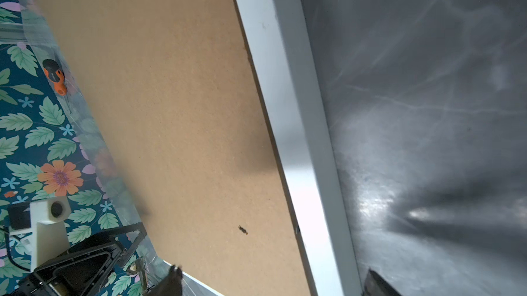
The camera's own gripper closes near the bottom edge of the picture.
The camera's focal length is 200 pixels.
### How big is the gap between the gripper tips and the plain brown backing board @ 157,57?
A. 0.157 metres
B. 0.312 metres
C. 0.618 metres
A

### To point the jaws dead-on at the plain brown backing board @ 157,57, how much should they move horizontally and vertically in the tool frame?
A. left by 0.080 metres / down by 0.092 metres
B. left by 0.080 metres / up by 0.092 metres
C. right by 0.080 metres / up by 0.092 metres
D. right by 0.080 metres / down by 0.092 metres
B

